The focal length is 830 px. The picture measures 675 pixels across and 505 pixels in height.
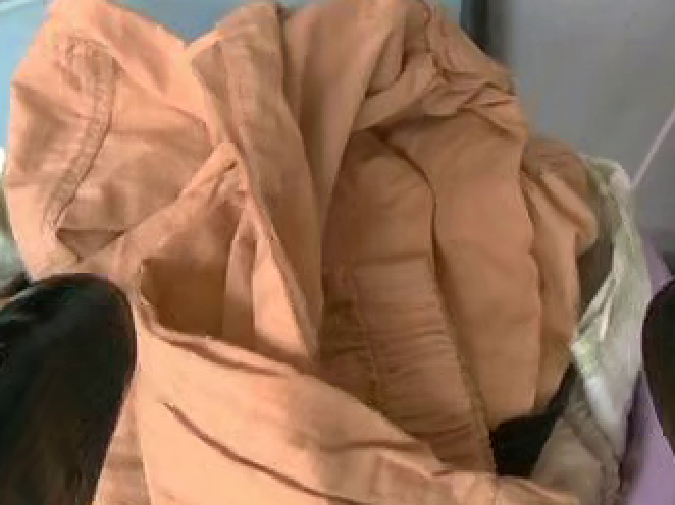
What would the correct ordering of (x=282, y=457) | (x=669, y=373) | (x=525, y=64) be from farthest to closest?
1. (x=525, y=64)
2. (x=282, y=457)
3. (x=669, y=373)

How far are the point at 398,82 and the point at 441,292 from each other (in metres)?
0.095

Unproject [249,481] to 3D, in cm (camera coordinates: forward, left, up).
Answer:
(24.1, 2.5, -6.7)

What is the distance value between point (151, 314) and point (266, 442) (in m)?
0.057

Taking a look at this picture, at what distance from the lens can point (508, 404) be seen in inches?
12.11

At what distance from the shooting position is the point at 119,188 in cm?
33.9

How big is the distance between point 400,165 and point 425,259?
0.042 metres

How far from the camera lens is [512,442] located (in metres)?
0.307

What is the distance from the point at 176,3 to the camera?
1.578 ft

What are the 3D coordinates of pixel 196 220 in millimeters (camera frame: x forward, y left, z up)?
(291, 49, 11)

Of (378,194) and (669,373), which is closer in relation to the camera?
(669,373)

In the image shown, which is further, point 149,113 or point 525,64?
point 525,64

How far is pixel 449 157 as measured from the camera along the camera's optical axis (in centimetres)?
33.7

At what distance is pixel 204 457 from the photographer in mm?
247

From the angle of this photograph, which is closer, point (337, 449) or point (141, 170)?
point (337, 449)

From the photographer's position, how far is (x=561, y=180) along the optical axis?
0.334m

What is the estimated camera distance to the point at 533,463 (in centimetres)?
30.9

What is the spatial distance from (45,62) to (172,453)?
0.199 m

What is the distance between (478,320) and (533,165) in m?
0.070

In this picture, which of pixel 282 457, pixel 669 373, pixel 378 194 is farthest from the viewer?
pixel 378 194

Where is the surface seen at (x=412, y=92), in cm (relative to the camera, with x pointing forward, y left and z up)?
(35.1, -3.2, 6.7)

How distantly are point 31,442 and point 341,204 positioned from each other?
0.256m

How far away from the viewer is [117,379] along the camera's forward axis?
3.91 inches
